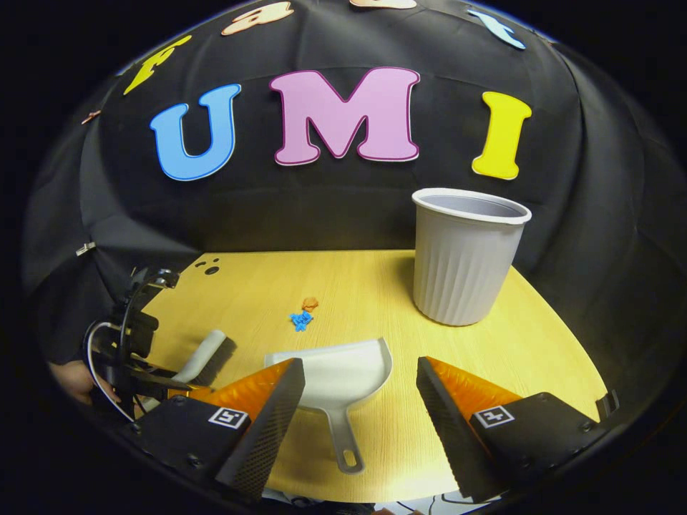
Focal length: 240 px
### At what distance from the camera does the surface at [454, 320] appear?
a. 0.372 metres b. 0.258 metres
a

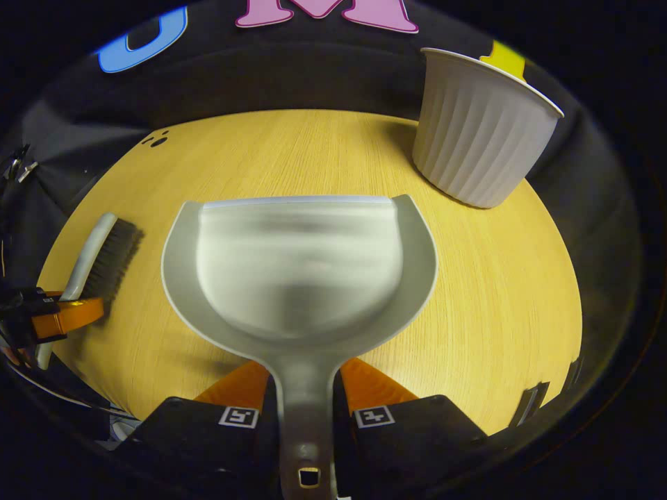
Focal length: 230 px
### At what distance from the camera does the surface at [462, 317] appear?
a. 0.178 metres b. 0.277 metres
a

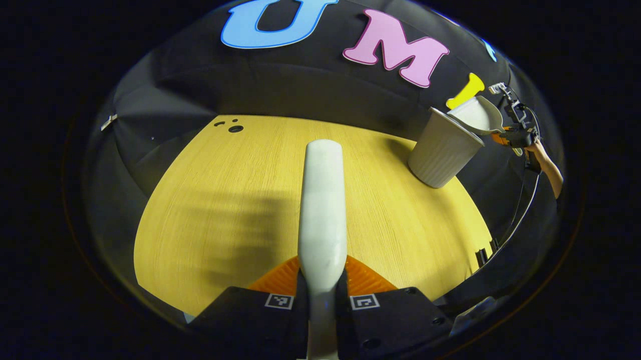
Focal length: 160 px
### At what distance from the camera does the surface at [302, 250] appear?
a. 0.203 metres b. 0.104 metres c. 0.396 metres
b

